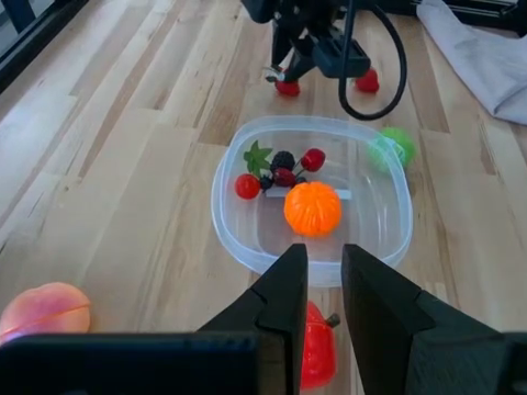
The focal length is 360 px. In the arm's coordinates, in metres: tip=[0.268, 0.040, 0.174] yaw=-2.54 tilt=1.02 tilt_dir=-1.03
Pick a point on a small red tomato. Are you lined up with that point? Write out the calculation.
Small red tomato: at (247, 185)
Going straight down, the gripper lands at: (287, 388)
Gap right in the image ~ -0.045 m
Gap up in the image ~ 0.171 m
Image right, in the arm's axes = (cos(yaw), sin(yaw)) = (cos(-2.54), sin(-2.54)) = (-0.824, -0.566)
Image up, in the arm's axes = (-sin(yaw), cos(yaw)) = (0.566, -0.824)
Move = gap right * image right + gap up * image up = -0.045 * (-0.824, -0.566) + 0.171 * (0.566, -0.824) = (0.134, -0.115) m
New position = tip + move = (0.268, 0.040) + (0.134, -0.115) = (0.402, -0.075) m
Distance to move = sqrt(0.134**2 + (-0.115)**2) = 0.177 m
Lined up (within 0.02 m)? 0.177 >= 0.02, so no
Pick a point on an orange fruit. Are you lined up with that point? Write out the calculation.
Orange fruit: at (313, 204)
Going straight down, the gripper lands at: (287, 388)
Gap right in the image ~ 0.016 m
Gap up in the image ~ 0.140 m
Image right, in the arm's axes = (cos(yaw), sin(yaw)) = (cos(-2.54), sin(-2.54)) = (-0.824, -0.566)
Image up, in the arm's axes = (-sin(yaw), cos(yaw)) = (0.566, -0.824)
Move = gap right * image right + gap up * image up = 0.016 * (-0.824, -0.566) + 0.140 * (0.566, -0.824) = (0.066, -0.124) m
New position = tip + move = (0.268, 0.040) + (0.066, -0.124) = (0.334, -0.084) m
Distance to move = sqrt(0.066**2 + (-0.124)**2) = 0.140 m
Lined up (within 0.02 m)? 0.140 >= 0.02, so no
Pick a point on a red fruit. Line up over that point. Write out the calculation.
Red fruit: at (313, 158)
Going straight down, the gripper lands at: (287, 388)
Gap right in the image ~ 0.018 m
Gap up in the image ~ 0.201 m
Image right, in the arm's axes = (cos(yaw), sin(yaw)) = (cos(-2.54), sin(-2.54)) = (-0.824, -0.566)
Image up, in the arm's axes = (-sin(yaw), cos(yaw)) = (0.566, -0.824)
Move = gap right * image right + gap up * image up = 0.018 * (-0.824, -0.566) + 0.201 * (0.566, -0.824) = (0.099, -0.176) m
New position = tip + move = (0.268, 0.040) + (0.099, -0.176) = (0.367, -0.136) m
Distance to move = sqrt(0.099**2 + (-0.176)**2) = 0.202 m
Lined up before moving (within 0.02 m)? 0.202 >= 0.02, so no
